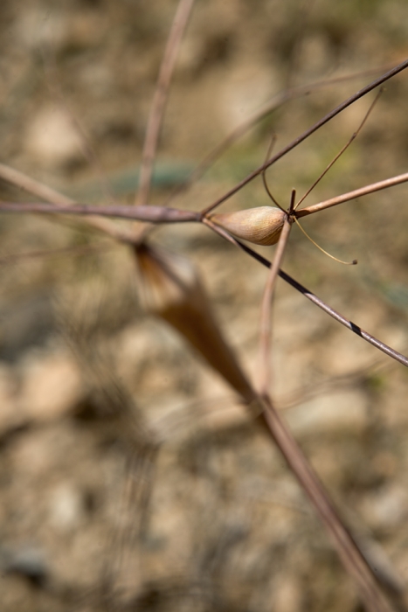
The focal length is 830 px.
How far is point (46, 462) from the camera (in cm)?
18.0
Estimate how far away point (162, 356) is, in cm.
19.4
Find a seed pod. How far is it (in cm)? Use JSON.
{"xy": [188, 310], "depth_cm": 14.5}
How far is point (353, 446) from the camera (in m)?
0.178
